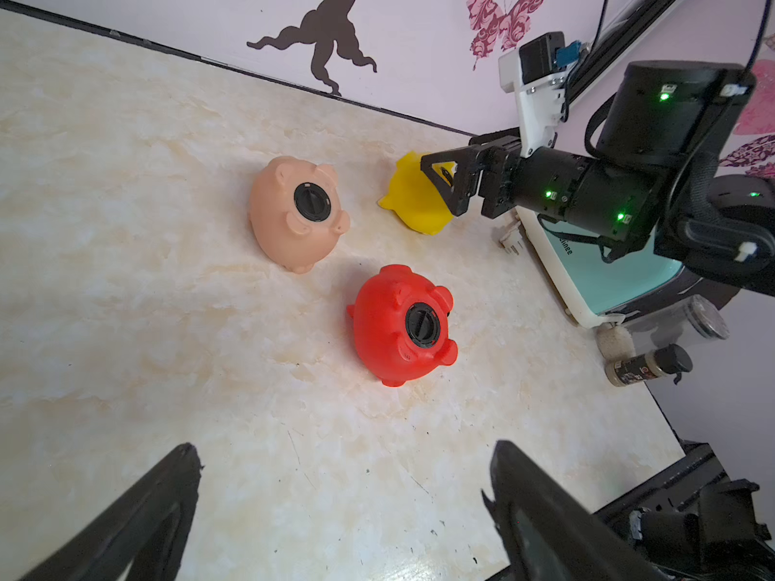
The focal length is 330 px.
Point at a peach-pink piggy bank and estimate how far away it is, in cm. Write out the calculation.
Pixel: (301, 221)
Opposite edges: (252, 227), (339, 200)
Apparent size = sqrt((339 - 252)**2 + (227 - 200)**2) = 91 px
Physical size ~ 9.9 cm
Distance from the camera = focal length * physical size / apparent size = 330 * 9.9 / 91 = 35.9 cm
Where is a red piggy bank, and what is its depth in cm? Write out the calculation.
Pixel: (401, 309)
Opposite edges: (354, 342), (452, 301)
Apparent size = sqrt((452 - 354)**2 + (342 - 301)**2) = 106 px
Physical size ~ 11.3 cm
Distance from the camera = focal length * physical size / apparent size = 330 * 11.3 / 106 = 35.2 cm
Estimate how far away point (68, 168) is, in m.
0.356
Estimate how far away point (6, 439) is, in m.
0.243
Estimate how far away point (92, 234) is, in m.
0.334
